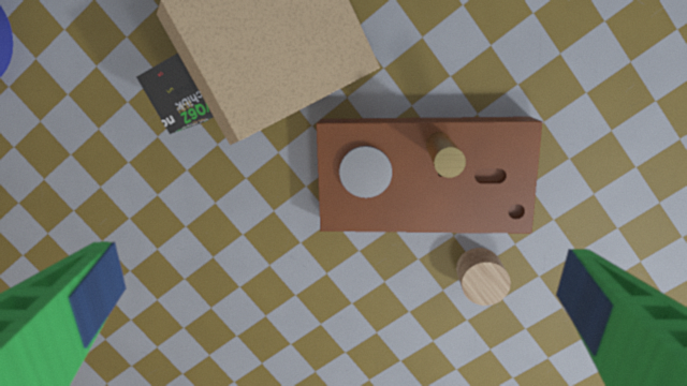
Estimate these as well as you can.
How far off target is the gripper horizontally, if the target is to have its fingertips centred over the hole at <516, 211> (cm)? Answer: 13.4
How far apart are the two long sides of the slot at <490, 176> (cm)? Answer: 1.2
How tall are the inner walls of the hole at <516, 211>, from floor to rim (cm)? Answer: 0.7
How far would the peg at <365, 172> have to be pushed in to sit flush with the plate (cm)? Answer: 0.6
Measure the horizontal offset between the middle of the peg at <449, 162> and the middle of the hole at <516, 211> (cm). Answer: 8.1
